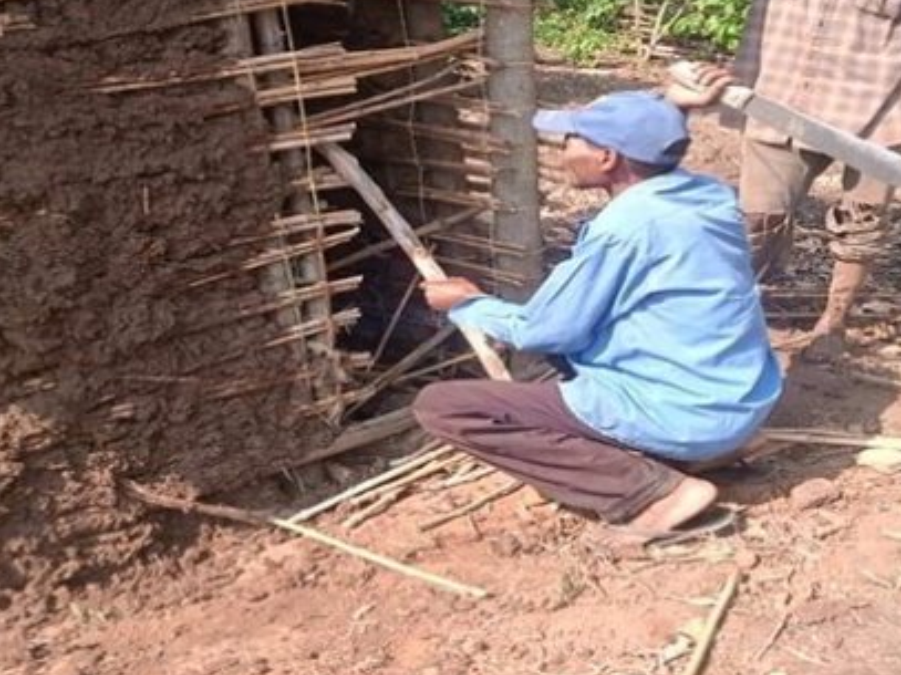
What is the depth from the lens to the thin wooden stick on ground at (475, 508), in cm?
401.2
